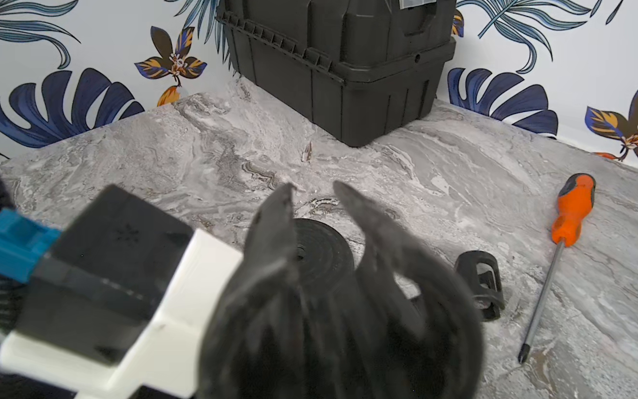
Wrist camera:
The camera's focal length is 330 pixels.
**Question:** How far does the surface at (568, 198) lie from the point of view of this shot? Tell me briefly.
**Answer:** Depth: 359 mm.

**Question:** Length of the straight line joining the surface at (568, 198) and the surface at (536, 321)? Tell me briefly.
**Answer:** They're about 164 mm apart.

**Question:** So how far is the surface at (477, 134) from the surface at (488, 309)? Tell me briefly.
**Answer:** roughly 322 mm

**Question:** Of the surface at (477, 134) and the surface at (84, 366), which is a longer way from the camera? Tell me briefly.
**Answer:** Farther: the surface at (477, 134)

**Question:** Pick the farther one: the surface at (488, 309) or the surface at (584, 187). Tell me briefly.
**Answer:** I think the surface at (584, 187).

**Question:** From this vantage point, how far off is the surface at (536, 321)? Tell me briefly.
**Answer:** Maybe 269 mm.

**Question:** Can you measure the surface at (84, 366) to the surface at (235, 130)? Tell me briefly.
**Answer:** I get 464 mm.

